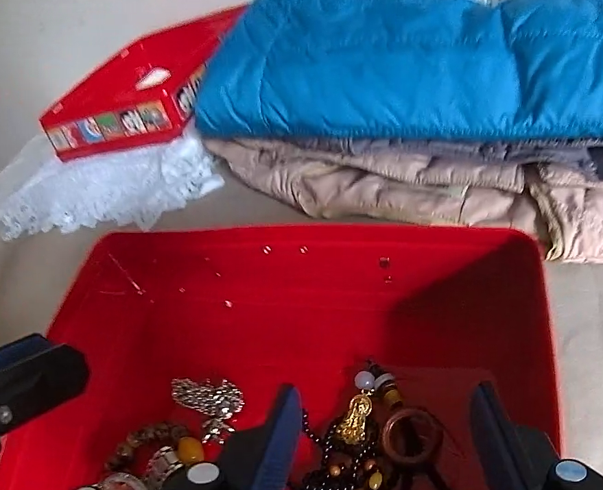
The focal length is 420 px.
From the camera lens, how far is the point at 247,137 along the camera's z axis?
0.333 metres

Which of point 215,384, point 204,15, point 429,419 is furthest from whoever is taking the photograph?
point 204,15

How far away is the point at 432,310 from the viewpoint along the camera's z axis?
0.717 ft

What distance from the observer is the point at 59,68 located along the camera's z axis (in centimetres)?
69.3

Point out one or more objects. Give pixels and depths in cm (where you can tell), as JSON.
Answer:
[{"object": "silver chain", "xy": [210, 396]}, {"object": "black cord", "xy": [409, 435]}, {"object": "small red box", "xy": [132, 96], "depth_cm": 38.8}, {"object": "big red tray", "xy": [262, 288], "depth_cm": 25.2}, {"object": "watch", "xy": [165, 463], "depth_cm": 19.6}]

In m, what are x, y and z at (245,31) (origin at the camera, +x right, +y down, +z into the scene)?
(-0.055, -0.180, 0.325)

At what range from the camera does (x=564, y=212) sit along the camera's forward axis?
21.5cm

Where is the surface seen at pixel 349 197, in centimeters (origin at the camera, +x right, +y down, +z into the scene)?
(3.3, -3.3, 29.0)

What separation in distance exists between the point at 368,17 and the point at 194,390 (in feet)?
0.902

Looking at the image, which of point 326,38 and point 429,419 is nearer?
point 429,419

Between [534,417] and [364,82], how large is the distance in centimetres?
22.2

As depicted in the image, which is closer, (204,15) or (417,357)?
(417,357)

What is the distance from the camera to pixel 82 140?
446 mm

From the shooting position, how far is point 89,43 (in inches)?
24.96

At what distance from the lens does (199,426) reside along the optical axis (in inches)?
8.55

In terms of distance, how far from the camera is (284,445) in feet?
0.311

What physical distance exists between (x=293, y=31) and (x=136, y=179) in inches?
7.69

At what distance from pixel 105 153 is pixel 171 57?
0.255 m
